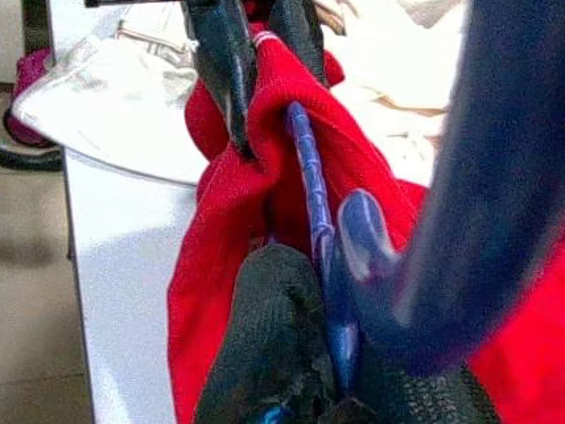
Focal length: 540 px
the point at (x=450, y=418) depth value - 2.2 inches.
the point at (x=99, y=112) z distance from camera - 14.0 inches.
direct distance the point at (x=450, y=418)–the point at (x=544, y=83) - 1.4 inches.
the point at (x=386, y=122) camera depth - 15.8 inches.
